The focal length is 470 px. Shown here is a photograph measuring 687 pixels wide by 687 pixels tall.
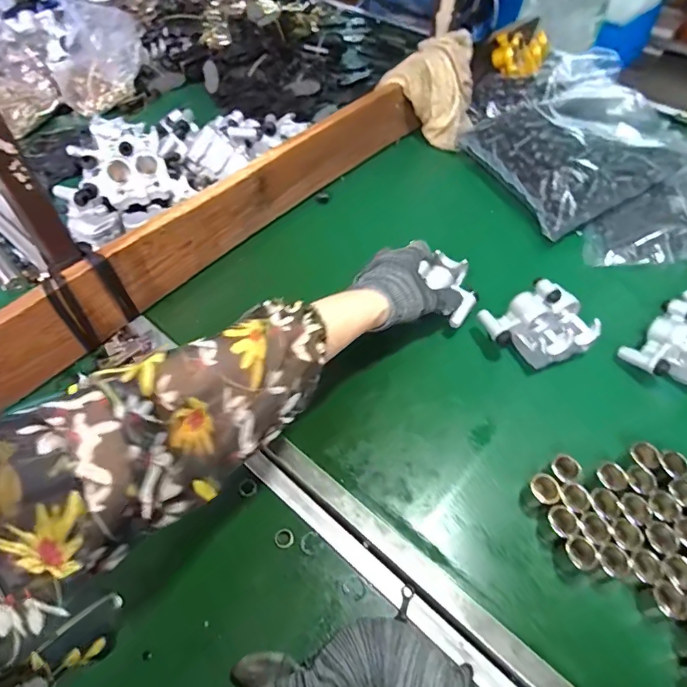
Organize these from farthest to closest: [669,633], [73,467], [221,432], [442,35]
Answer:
[442,35]
[669,633]
[221,432]
[73,467]

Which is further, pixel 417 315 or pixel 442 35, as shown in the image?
pixel 442 35

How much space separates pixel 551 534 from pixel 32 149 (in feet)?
2.867

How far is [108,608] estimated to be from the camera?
207 mm

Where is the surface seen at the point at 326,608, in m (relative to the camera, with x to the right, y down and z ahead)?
(-0.013, 0.209, 0.371)

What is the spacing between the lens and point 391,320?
438 millimetres

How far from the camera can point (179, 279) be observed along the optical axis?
1.797ft

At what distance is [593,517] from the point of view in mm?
391

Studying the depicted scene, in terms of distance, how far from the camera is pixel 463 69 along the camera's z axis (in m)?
0.733

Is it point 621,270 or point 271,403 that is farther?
point 621,270

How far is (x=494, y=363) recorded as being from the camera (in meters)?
0.510

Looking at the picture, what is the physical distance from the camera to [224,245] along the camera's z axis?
22.66 inches

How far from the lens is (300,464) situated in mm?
428

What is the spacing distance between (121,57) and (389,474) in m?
0.865

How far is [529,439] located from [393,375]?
147mm

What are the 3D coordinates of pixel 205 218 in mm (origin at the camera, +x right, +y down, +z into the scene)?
(-156, -142, 531)

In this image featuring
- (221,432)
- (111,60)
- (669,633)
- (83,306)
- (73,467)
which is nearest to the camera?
(73,467)

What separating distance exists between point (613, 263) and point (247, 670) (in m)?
0.594

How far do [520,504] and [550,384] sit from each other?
0.471 feet

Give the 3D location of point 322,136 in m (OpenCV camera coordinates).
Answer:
(-0.027, -0.268, 0.605)

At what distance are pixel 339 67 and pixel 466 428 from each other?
794 millimetres

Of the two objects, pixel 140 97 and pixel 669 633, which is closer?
pixel 669 633

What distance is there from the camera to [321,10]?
1094mm
